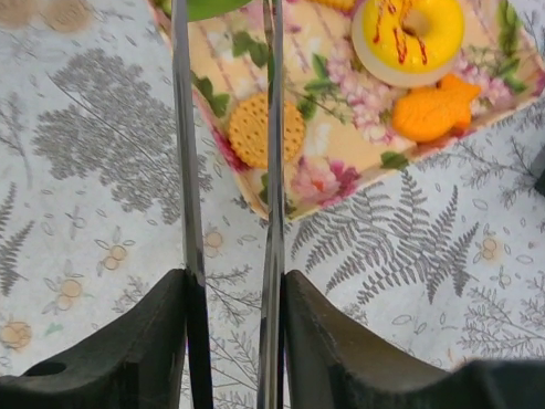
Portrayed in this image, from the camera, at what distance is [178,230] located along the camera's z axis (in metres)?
0.300

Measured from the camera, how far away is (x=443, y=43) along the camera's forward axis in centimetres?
29.6

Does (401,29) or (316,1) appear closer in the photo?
(401,29)

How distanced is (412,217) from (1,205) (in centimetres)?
26.4

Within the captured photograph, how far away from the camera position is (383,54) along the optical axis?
297 mm

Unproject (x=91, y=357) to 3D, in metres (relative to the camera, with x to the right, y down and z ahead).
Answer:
(-0.030, 0.026, 0.077)

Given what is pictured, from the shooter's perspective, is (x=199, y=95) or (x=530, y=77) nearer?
(x=199, y=95)

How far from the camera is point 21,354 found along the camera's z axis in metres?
0.280

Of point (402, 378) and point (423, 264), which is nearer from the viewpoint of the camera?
point (402, 378)

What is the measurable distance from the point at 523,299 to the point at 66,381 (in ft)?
1.043

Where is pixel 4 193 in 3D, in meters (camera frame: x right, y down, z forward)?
(-0.171, -0.007, 0.293)

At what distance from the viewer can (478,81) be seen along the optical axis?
331mm

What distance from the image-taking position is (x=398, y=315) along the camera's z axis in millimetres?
306

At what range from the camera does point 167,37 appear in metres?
0.302

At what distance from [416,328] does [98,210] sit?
214mm

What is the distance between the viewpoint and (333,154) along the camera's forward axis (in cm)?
31.4

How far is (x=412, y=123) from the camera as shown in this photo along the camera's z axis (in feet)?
0.996

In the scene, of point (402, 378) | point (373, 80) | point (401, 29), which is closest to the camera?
point (402, 378)

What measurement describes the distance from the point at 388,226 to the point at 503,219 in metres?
0.076

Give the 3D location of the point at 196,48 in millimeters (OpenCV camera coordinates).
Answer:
(-51, -103, 315)

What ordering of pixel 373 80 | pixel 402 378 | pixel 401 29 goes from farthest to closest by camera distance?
pixel 373 80 → pixel 401 29 → pixel 402 378

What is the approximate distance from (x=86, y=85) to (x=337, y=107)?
0.165m

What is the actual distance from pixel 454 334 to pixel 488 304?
2.9cm
